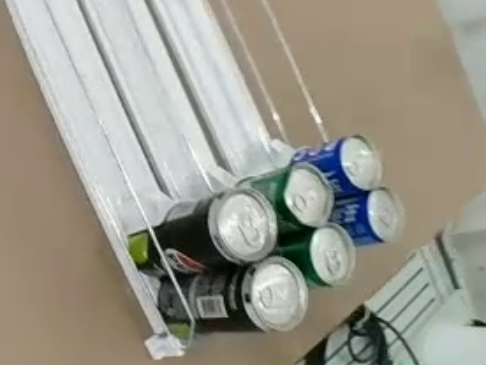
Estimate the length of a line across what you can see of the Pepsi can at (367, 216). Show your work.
Actual size ~ 4.5 cm
Opposite edges: (363, 193), (373, 243)
Size in the image = sqrt((373 - 363)**2 + (243 - 193)**2) = 51 px
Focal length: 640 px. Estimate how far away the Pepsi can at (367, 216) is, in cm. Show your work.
Distance = focal length * actual size / size in the image = 640 * 4.5 / 51 = 56.5 cm
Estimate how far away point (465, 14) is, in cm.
194.9
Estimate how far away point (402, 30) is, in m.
0.895
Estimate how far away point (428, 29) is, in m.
0.945
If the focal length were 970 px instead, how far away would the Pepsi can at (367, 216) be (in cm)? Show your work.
Distance = focal length * actual size / size in the image = 970 * 4.5 / 51 = 85.6 cm
